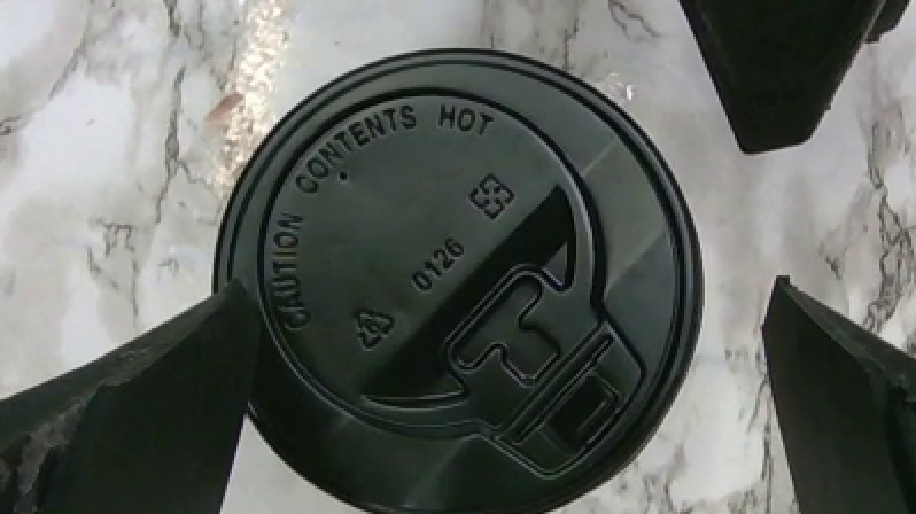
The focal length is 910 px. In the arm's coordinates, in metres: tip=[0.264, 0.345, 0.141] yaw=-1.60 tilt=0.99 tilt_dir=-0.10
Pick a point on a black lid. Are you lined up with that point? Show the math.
Black lid: pixel (458, 235)
Spot straight below the gripper: (505, 318)
Offset right in the image ≈ -0.008 m
Offset up in the image ≈ 0.014 m
Image right, in the arm's axes = (cos(yaw), sin(yaw)) = (cos(-1.60), sin(-1.60)) = (-0.029, -1.000)
Image up, in the arm's axes = (-sin(yaw), cos(yaw)) = (1.000, -0.029)
Move = offset right · image right + offset up · image up = -0.008 · (-0.029, -1.000) + 0.014 · (1.000, -0.029) = (0.014, 0.008) m
Target = tip + move = (0.264, 0.345) + (0.014, 0.008) = (0.278, 0.353) m
Length of the move = √(0.014² + 0.008²) = 0.016 m
Lined up (within 0.02 m)? 0.016 < 0.02, so yes
